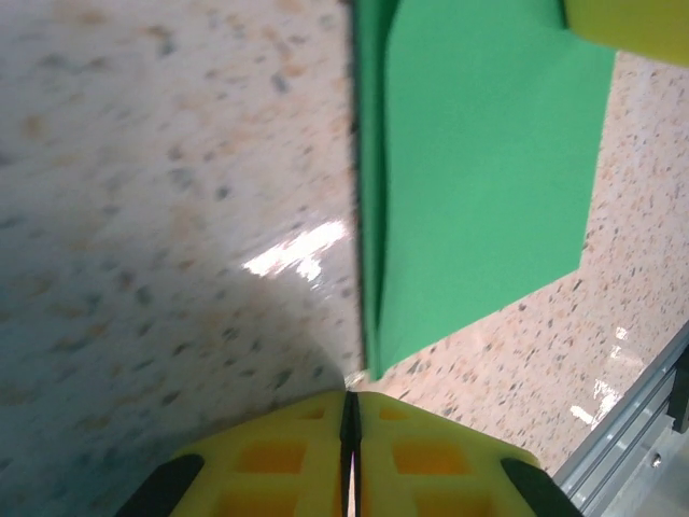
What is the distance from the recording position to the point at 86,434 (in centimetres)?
6.2

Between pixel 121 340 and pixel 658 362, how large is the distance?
0.924 feet

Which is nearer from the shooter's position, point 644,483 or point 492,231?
point 492,231

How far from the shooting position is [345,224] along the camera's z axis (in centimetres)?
8.0

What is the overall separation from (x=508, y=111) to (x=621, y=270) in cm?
10.9

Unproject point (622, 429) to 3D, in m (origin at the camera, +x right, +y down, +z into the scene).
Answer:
(0.156, 0.096, 0.232)

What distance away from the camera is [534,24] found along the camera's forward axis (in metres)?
0.093

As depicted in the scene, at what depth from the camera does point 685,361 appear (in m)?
0.267

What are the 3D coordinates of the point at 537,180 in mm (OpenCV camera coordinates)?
(52, -21, 113)

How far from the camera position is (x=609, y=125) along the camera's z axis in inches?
5.07

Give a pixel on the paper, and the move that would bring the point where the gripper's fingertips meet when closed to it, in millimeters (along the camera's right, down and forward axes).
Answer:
(484, 162), offset (32, -57, 5)

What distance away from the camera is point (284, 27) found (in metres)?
0.063

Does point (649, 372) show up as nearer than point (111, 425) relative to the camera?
No

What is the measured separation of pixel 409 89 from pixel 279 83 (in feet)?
0.088

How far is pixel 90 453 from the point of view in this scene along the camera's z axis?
64 millimetres

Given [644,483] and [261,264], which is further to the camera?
[644,483]

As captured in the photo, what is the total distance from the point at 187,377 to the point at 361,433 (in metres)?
0.030

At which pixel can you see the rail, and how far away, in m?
(635, 425), 0.246 m

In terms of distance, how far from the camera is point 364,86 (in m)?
0.073
